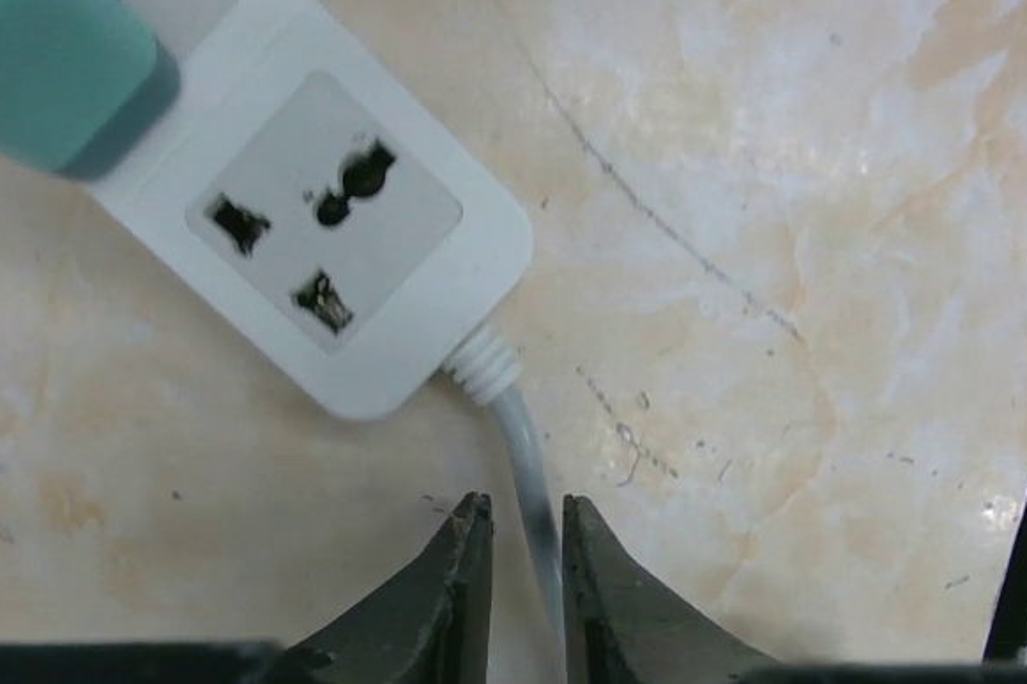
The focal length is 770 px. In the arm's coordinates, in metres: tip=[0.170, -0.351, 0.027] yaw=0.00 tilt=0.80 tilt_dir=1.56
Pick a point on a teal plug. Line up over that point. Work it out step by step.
Teal plug: pixel (38, 71)
Going straight down, the gripper lands at: (526, 503)
Gap right in the picture ≈ -0.060 m
Gap up in the picture ≈ 0.065 m
Picture right, in the arm's axes = (cos(yaw), sin(yaw)) = (cos(0.00), sin(0.00)) = (1.000, 0.000)
Picture up, in the arm's axes = (-sin(yaw), cos(yaw)) = (0.000, 1.000)
Move = gap right * picture right + gap up * picture up = -0.060 * (1.000, 0.000) + 0.065 * (0.000, 1.000) = (-0.060, 0.065) m
Goal = tip + move = (0.170, -0.351) + (-0.060, 0.065) = (0.110, -0.286) m
Distance to move = sqrt((-0.060)^2 + 0.065^2) = 0.088 m
Lined up before the move (within 0.02 m)? 0.088 >= 0.02, so no
